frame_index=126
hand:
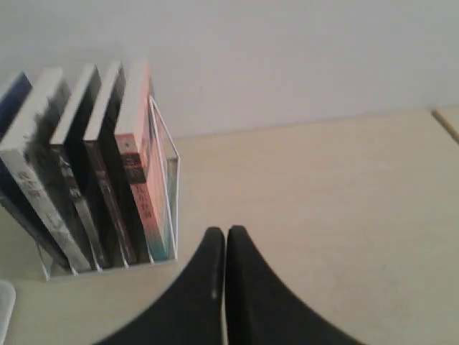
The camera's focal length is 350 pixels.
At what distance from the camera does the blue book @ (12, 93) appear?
About 0.387m
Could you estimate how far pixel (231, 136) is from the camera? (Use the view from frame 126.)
About 0.616m
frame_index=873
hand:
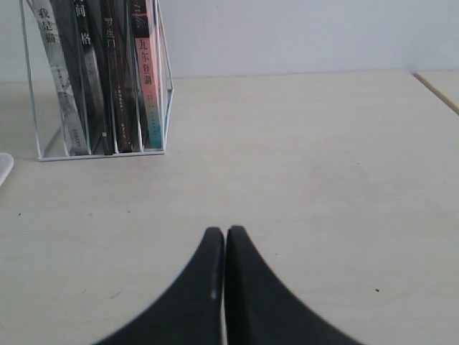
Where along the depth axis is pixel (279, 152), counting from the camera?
About 0.459m
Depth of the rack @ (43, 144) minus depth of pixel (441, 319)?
About 0.207m
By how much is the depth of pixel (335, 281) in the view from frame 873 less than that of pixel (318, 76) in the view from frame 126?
0.253m
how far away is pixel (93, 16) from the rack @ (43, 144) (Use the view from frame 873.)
About 0.198m
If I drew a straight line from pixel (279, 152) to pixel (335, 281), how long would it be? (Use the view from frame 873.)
About 0.195m
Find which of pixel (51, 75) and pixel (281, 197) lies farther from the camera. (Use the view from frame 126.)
Pixel (281, 197)
